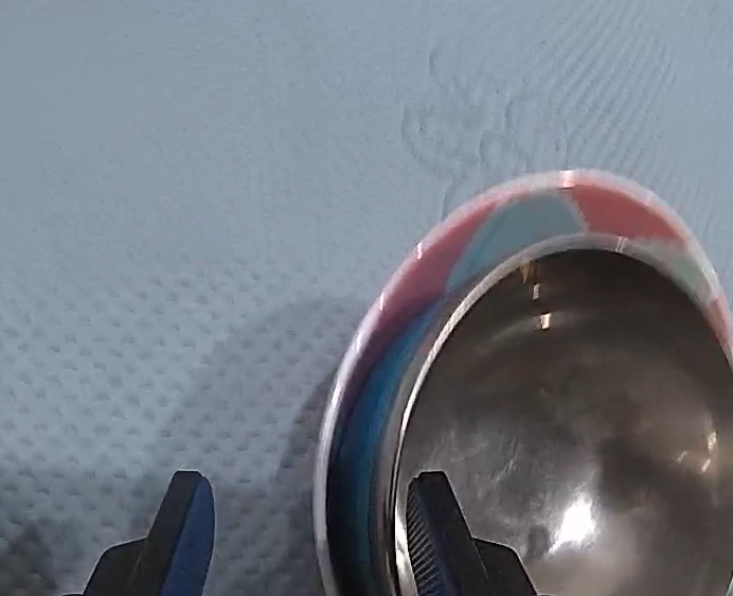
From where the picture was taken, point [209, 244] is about 191 mm away.
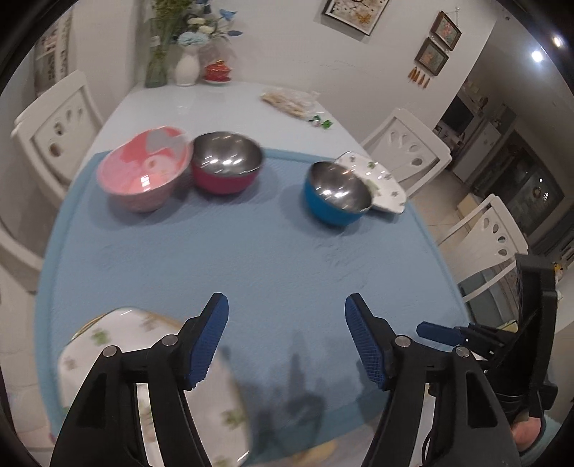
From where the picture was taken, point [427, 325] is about 187 mm away.
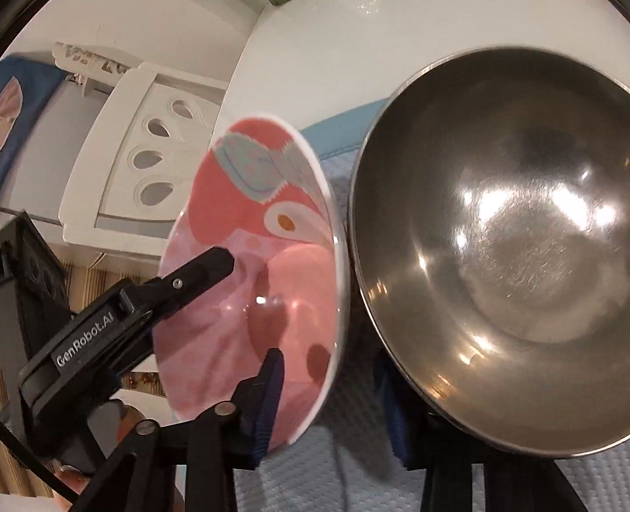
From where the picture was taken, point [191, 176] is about 371 mm away.
